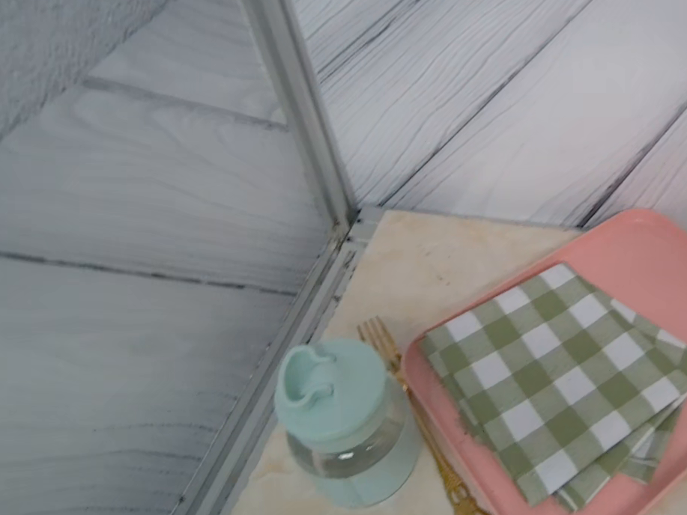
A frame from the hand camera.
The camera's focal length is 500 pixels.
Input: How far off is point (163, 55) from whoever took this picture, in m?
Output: Approximately 0.444 meters.
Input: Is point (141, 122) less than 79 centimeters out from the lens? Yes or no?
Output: Yes.
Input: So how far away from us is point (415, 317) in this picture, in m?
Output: Approximately 0.467 meters.
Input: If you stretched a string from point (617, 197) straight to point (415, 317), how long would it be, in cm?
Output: Approximately 23.2 centimeters.
